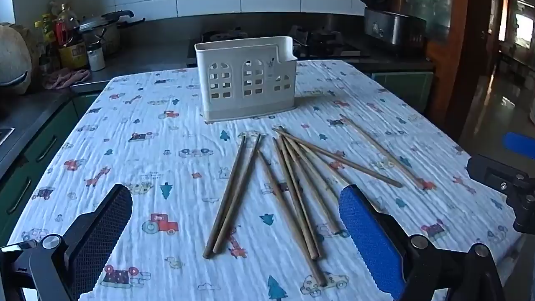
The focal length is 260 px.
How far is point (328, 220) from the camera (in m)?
0.279
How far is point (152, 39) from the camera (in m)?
1.254
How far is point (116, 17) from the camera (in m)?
1.039
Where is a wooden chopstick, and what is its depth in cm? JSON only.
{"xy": [285, 209], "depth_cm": 30.1}
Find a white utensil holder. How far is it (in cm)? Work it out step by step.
Location: (248, 77)
Endpoints: (199, 83), (295, 71)
Apparent size = √((295 − 199)² + (83 − 71)²) = 97 px
True size ≈ 19.0 cm
Depth = focal length × true size ÷ apparent size = 260 × 19.0 ÷ 97 = 50.9 cm
